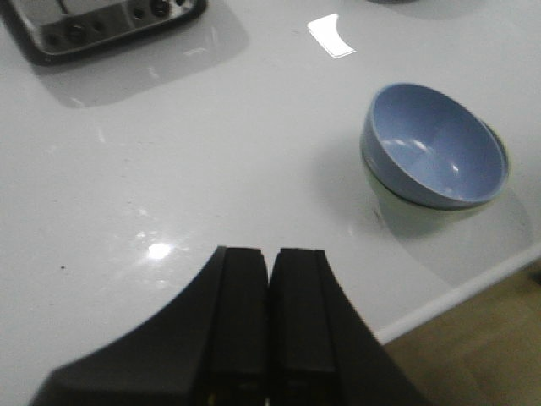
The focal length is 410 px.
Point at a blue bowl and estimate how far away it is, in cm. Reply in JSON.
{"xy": [427, 148], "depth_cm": 43.2}
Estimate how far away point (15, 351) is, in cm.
35.9
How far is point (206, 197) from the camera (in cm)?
44.0
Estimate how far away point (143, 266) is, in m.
0.398
